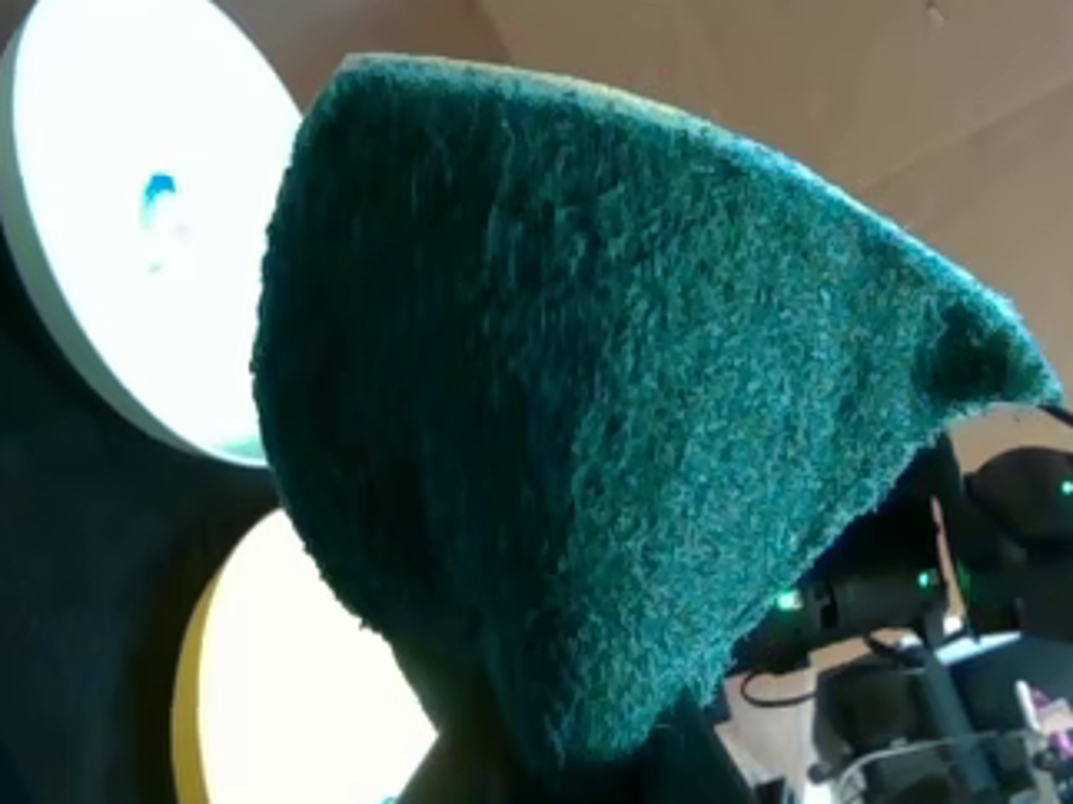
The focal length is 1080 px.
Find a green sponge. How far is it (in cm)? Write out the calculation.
Position in the image: (622, 360)
Edge pixels: (342, 68), (784, 586)
Size in the image = sqrt((784 - 342)**2 + (586 - 68)**2) = 681 px
True size ~ 5.5 cm
Depth = focal length * true size / size in the image = 1080 * 5.5 / 681 = 8.7 cm
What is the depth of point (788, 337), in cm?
8.4
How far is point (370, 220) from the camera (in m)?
0.085
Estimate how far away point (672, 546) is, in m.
0.083
